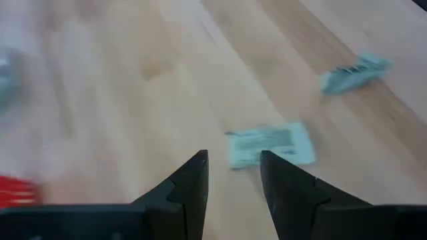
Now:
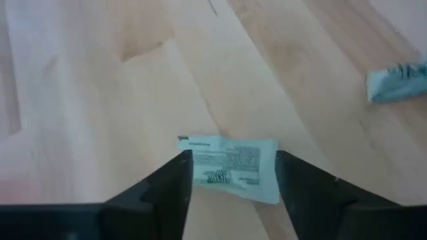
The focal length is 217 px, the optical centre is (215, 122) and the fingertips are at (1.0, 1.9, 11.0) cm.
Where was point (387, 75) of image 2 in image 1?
[331, 76]
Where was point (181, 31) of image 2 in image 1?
[186, 55]
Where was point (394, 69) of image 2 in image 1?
[335, 71]
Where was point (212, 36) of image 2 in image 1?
[209, 56]
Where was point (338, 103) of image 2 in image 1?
[303, 98]
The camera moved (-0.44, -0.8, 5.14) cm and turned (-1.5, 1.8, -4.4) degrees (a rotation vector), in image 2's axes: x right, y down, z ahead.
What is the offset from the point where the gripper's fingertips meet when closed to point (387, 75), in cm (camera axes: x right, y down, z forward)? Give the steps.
Match in image 1: (331, 76)
Lens distortion: small
Without the rotation = (331, 76) rotated by (1.5, -1.8, 4.4) degrees = (326, 80)
Parallax in x = 326 - 387 = -61 px
Pixels from centre = 326 - 215 = 111 px
Depth = (focal length · move right - pixels from centre · move ahead) / parallax = (217 · (-0.44) - 111 · 5.14) / (-61) = (-95.48 - 570.54) / (-61) = -666.02 / (-61) = 10.9 cm
Right of the camera ≈ 8.8 cm
Down from the camera ≈ -2.4 cm
Offset = (right, down, depth) - fingertips = (8.8, -2.4, 10.9) - (1.0, 1.9, 11.0) = (7.8, -4.3, -0.1) cm
Is that point where the fingertips would close? no
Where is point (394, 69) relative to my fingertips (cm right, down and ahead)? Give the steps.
Match in image 1: (335, 71)
Lens distortion: small
Without the rotation = (335, 71) rotated by (1.5, -1.8, 4.4) degrees = (331, 75)
Parallax in x = 331 - 394 = -63 px
Pixels from centre = 331 - 215 = 116 px
Depth = (focal length · move right - pixels from centre · move ahead) / parallax = (217 · (-0.44) - 116 · 5.14) / (-63) = (-95.48 - 596.24) / (-63) = -691.72 / (-63) = 11.0 cm
Right of the camera = (x - centre x) · depth / focal length = (394 - 215) · 11.0 / 217 = 9.1 cm
Down from the camera = (y - centre y) · depth / focal length = (69 - 122) · 11.0 / 217 = -2.7 cm
Offset = (right, down, depth) - fingertips = (9.1, -2.7, 11.0) - (1.0, 1.9, 11.0) = (8.1, -4.6, 0.0) cm
Is that point where the fingertips would close? no
